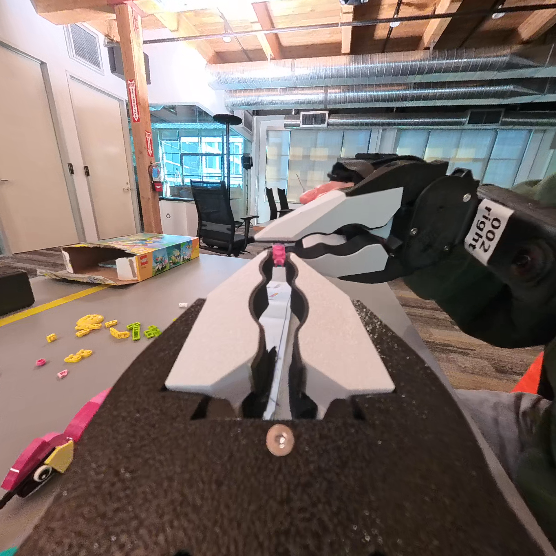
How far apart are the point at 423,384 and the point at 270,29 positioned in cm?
453.7

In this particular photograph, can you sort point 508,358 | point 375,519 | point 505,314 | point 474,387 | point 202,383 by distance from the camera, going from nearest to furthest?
1. point 375,519
2. point 202,383
3. point 505,314
4. point 474,387
5. point 508,358

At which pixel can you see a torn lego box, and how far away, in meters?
[135, 259], 0.487 meters

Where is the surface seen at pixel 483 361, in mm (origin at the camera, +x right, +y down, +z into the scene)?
(1254, 510, 1424)

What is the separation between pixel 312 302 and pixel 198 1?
11.543 feet

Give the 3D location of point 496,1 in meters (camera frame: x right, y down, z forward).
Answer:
(2.806, -3.545, 2.992)

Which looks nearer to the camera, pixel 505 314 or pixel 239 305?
pixel 239 305

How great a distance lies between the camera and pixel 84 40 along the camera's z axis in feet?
11.25

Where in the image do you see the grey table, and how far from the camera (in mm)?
(60, 391), 225 mm

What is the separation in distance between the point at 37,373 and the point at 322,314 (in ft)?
1.06

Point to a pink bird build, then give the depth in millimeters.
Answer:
[39, 463], 150 millimeters

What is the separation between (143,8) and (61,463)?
4.38 meters

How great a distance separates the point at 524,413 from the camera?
12.91 inches

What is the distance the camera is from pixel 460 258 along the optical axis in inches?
8.80

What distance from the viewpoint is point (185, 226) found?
14.403 ft

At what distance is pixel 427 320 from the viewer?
191.1cm

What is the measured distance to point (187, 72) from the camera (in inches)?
158.15

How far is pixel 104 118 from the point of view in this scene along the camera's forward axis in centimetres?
390.5

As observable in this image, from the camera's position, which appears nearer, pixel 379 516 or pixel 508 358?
pixel 379 516

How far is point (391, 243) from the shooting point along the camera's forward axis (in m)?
0.18
